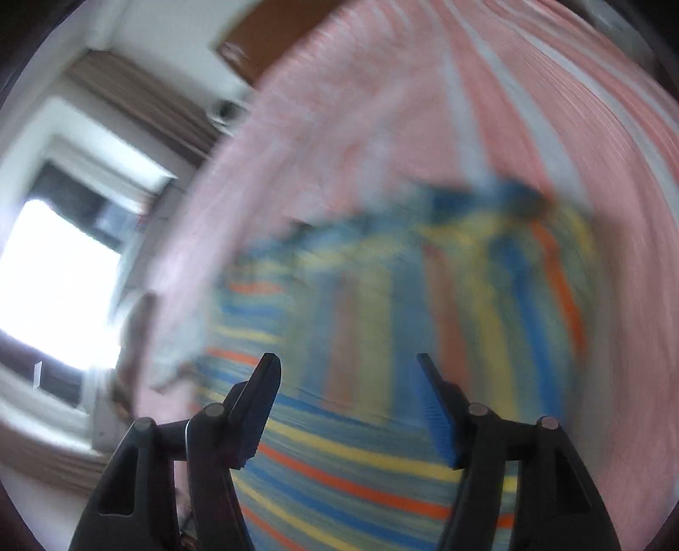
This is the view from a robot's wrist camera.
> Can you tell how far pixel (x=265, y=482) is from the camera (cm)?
18.7 centimetres
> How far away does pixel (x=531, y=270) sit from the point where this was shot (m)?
0.136 metres
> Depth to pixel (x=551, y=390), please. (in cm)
10.6 centimetres
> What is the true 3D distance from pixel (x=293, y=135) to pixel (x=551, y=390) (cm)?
59.1 centimetres
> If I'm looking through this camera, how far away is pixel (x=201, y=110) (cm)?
162.3 centimetres
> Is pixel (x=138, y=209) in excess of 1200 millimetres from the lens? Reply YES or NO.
YES
